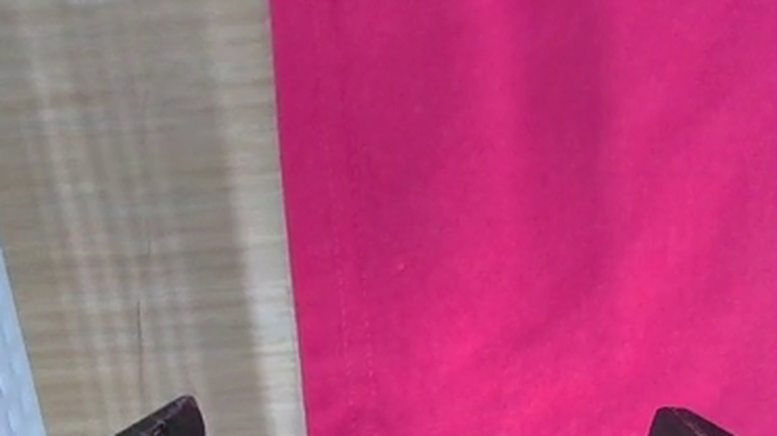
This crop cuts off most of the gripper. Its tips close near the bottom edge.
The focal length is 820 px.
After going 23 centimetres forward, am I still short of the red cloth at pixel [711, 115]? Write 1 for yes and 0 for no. 0
